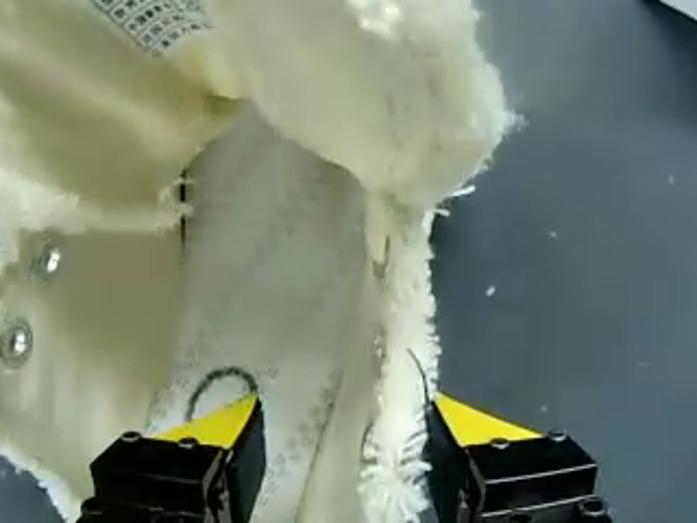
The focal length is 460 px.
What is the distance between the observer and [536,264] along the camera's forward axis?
0.582ft

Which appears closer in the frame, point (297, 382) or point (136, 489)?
point (136, 489)

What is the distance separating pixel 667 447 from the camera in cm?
18.3

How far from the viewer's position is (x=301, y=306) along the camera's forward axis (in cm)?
16.6

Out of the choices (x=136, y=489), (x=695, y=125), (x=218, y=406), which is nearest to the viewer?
(x=136, y=489)

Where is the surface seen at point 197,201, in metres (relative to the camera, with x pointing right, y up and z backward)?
(-0.056, 0.022, -0.165)

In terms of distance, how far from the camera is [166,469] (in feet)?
0.26

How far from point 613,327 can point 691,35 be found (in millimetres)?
187

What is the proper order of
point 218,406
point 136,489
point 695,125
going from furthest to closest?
point 695,125 > point 218,406 > point 136,489

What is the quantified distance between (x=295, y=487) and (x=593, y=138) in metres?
0.19

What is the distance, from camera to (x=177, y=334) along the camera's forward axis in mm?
159

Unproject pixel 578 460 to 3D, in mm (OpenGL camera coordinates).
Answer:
(47, -41, -80)

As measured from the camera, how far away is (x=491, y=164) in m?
0.18

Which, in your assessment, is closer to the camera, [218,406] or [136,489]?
[136,489]

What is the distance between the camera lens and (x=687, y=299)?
0.19 meters

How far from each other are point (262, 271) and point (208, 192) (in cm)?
3.6

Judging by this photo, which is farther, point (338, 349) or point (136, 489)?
point (338, 349)

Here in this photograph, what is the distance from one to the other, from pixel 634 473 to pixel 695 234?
12.6 cm

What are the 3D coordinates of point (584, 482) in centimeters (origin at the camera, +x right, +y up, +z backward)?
(4.7, -4.5, -7.5)

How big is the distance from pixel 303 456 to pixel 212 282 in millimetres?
73

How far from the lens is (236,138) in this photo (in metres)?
0.17

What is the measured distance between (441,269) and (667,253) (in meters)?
0.12

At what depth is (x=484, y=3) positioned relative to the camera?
180mm
